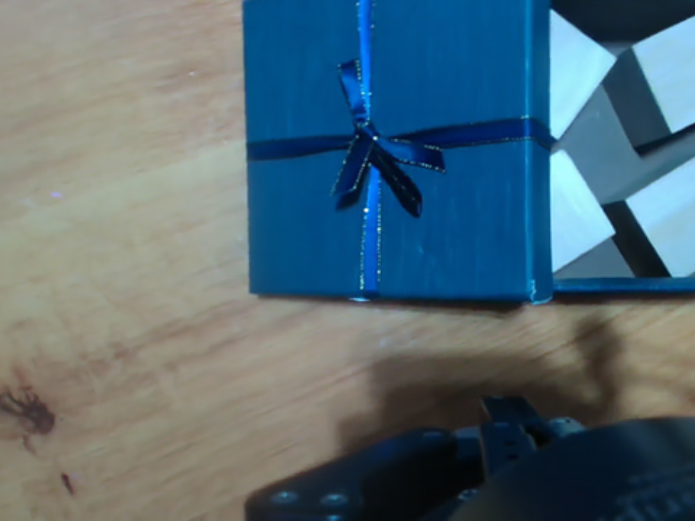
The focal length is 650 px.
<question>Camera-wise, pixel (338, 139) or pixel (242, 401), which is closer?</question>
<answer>pixel (338, 139)</answer>
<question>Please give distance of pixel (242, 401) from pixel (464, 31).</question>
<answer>about 23.0 centimeters</answer>
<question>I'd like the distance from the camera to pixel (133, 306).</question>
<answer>about 37.5 centimeters</answer>
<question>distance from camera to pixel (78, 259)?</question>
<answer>about 37.4 centimeters</answer>
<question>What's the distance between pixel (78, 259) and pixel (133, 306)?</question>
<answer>about 3.9 centimeters</answer>
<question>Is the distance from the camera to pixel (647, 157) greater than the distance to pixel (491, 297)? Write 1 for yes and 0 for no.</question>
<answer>1</answer>
